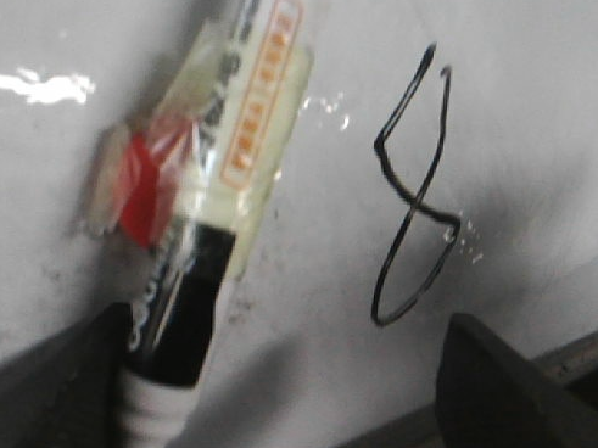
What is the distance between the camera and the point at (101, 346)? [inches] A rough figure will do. about 4in
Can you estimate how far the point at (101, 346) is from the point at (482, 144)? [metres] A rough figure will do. about 0.14m
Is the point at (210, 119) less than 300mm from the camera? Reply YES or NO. YES
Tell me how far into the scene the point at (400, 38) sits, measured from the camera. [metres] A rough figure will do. about 0.16m
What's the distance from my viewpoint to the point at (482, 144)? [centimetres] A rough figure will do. about 20cm
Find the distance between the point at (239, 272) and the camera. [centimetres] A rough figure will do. about 11cm
